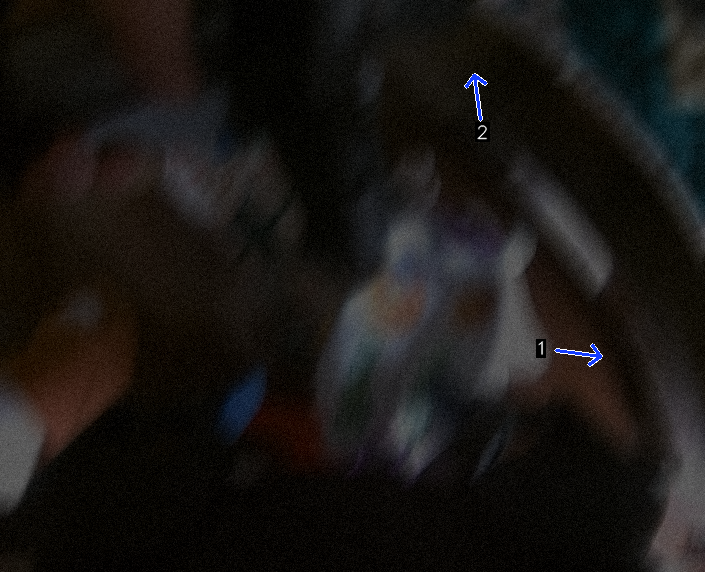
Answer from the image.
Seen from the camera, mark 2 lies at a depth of 20.2 cm.
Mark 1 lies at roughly 26.0 cm from the camera.
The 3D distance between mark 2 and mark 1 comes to 29.0 cm.
